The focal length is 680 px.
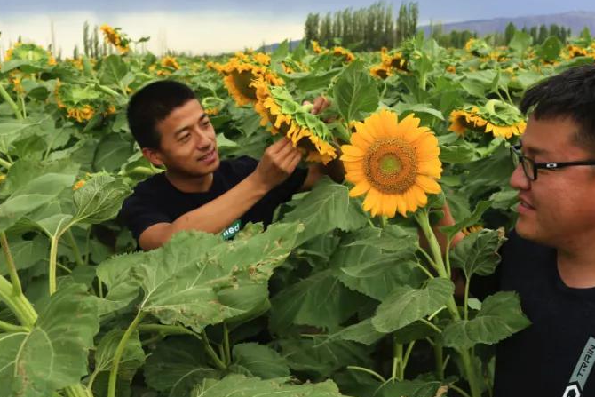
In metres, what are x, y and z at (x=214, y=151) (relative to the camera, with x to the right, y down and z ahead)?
(-0.32, -0.18, 2.68)

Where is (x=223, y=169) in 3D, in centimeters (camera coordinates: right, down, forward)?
(-31, -13, 297)

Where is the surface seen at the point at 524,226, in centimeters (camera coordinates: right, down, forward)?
(48, 6, 139)

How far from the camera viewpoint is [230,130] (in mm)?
4179

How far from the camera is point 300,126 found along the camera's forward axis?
5.57 feet

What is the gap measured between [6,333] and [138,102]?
70.9 inches

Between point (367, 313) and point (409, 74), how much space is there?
1.87 metres

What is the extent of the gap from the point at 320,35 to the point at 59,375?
73.4ft

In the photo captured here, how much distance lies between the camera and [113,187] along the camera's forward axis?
1.40 m

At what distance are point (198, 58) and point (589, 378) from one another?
1583cm

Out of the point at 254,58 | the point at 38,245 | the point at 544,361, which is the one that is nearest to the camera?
the point at 544,361

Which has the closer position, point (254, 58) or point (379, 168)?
point (379, 168)

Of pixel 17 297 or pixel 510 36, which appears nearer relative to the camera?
pixel 17 297

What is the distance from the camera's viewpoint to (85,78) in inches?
181

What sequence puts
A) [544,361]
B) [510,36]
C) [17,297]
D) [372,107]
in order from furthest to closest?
[510,36], [372,107], [544,361], [17,297]

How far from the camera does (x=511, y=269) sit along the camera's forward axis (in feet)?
5.35

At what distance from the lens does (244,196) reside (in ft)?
7.20

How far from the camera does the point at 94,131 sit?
4.38 meters

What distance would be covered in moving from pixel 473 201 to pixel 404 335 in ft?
3.64

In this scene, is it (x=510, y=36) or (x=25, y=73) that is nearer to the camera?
(x=25, y=73)

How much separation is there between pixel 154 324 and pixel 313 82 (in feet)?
4.06

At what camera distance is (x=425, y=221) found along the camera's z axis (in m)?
1.58

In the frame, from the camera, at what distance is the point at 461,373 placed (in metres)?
1.98
